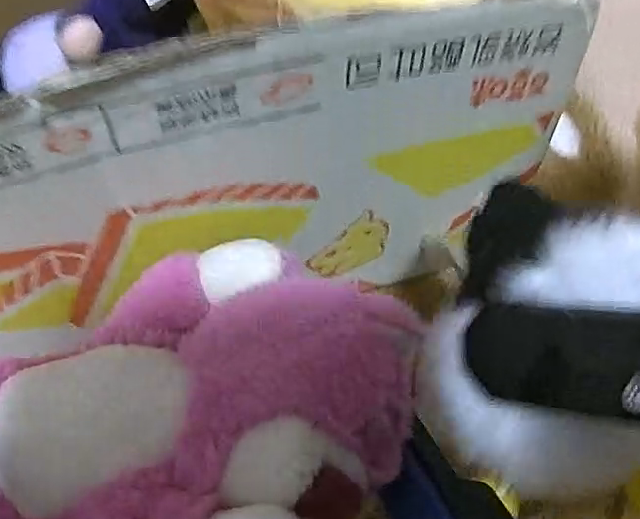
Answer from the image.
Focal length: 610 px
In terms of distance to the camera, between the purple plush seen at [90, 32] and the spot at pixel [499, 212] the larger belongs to the purple plush seen at [90, 32].
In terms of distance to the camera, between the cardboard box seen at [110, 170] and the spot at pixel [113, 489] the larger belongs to the cardboard box seen at [110, 170].
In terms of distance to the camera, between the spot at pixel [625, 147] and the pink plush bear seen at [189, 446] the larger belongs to the spot at pixel [625, 147].
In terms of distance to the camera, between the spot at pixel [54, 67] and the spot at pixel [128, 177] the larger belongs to the spot at pixel [54, 67].
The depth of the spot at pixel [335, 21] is 10.3 cm.
